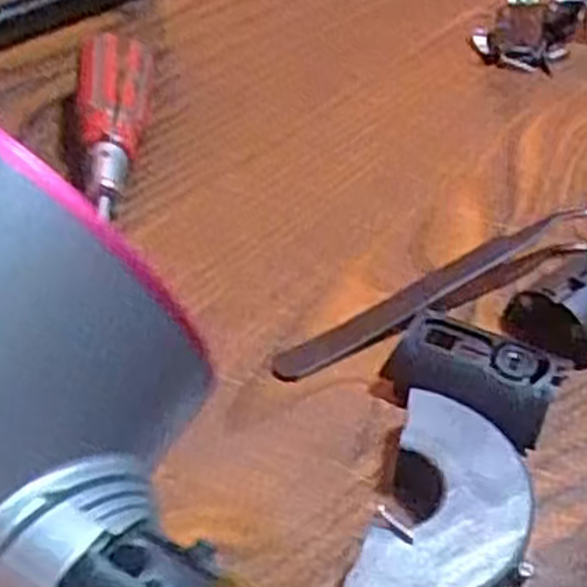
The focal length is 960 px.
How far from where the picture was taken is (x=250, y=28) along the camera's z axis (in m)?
0.403

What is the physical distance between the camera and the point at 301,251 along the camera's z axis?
296mm

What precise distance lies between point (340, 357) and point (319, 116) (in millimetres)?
130

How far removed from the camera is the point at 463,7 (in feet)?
1.459

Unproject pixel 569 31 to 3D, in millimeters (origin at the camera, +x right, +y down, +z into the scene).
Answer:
(121, -115, 419)

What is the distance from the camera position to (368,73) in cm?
38.6

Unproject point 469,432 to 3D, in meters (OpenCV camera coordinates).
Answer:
(0.041, 0.033, 0.223)

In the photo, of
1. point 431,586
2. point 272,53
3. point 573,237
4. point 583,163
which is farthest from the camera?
point 272,53

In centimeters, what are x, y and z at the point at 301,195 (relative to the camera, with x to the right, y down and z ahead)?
(0.3, -3.2, 32.0)

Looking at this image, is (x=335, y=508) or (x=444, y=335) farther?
(x=444, y=335)

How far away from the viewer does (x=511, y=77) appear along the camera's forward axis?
397 mm

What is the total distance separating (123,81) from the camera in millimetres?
339

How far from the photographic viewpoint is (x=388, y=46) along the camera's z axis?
0.407 meters

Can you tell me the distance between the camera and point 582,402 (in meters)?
0.251

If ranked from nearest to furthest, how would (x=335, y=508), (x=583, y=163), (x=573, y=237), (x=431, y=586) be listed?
(x=431, y=586), (x=335, y=508), (x=573, y=237), (x=583, y=163)

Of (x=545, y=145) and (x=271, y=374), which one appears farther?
(x=545, y=145)

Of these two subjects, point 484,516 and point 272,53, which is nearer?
point 484,516

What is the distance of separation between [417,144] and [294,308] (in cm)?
10.3

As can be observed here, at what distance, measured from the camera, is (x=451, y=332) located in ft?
0.832

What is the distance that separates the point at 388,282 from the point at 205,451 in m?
0.086

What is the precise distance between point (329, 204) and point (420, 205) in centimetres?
3.1

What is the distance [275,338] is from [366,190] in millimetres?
78

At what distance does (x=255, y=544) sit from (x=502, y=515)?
2.17 inches
